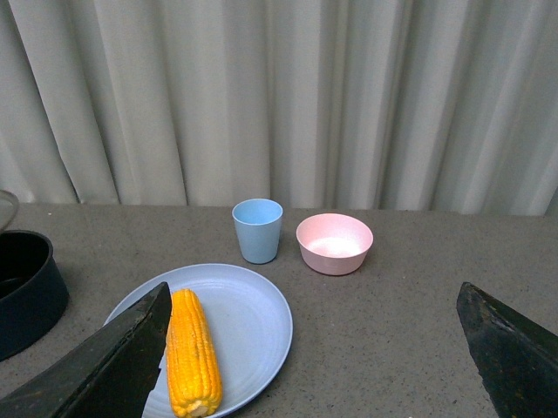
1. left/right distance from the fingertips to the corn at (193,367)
Something like 9.3cm left.
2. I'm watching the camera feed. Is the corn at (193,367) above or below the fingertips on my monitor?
In the shot, the corn at (193,367) is below the fingertips.
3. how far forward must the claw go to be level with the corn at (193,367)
I'd say 14.0cm.
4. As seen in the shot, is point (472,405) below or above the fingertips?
Point (472,405) appears below the fingertips in the shot.
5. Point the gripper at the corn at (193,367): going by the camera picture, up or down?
Camera frame says down.
